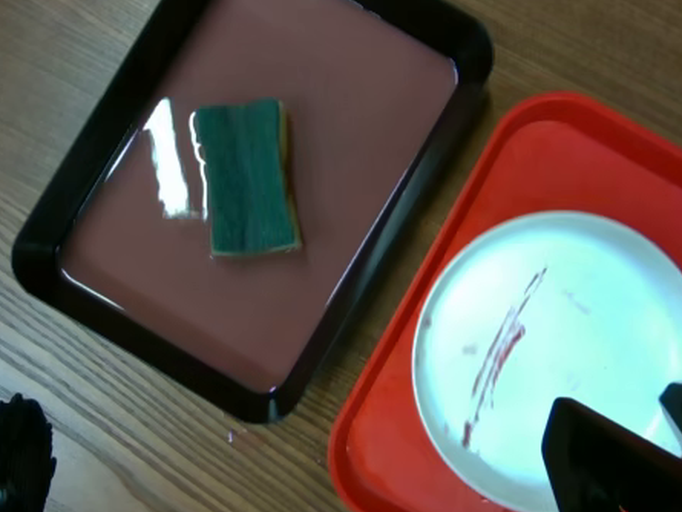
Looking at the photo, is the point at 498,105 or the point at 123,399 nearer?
the point at 123,399

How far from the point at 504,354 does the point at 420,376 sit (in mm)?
56

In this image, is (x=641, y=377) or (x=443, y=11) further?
(x=641, y=377)

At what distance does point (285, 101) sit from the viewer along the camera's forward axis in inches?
12.61

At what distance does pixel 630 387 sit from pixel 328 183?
9.26 inches

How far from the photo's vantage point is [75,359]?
1.008 ft

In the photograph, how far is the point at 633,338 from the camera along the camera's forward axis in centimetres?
33.7

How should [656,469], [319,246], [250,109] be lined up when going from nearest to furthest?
1. [656,469]
2. [250,109]
3. [319,246]

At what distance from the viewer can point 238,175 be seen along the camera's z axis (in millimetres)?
290

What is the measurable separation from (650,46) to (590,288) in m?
0.169

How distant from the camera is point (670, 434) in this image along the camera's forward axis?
0.329 meters

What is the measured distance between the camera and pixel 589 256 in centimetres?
33.1

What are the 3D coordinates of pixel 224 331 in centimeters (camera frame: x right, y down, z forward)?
(-7.5, 4.8, 31.3)

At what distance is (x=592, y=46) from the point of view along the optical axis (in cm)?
34.4

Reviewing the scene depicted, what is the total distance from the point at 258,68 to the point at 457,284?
0.625 feet

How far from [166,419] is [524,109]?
0.302m

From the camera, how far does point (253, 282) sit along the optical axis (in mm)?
316

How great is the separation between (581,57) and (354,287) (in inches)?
8.51

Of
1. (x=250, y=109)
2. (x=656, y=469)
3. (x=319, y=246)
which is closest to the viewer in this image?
(x=656, y=469)

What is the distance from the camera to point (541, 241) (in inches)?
12.83

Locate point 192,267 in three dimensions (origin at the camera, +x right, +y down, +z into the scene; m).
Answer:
(-0.096, 0.007, 0.312)

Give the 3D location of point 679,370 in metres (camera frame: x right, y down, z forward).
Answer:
(0.212, 0.072, 0.330)

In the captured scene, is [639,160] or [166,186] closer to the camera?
[166,186]
